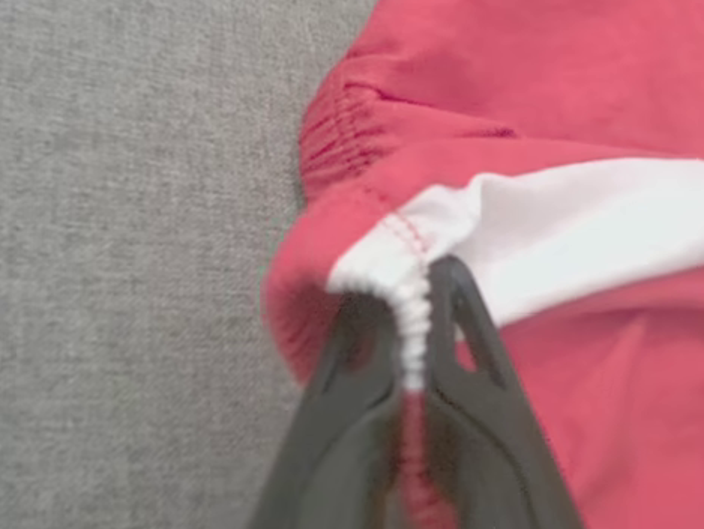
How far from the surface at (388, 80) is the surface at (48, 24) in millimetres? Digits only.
67
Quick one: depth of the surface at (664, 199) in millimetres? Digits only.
125
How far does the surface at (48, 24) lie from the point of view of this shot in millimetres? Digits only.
144
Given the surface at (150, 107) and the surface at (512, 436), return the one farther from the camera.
surface at (150, 107)
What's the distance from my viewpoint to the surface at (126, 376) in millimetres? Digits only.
128
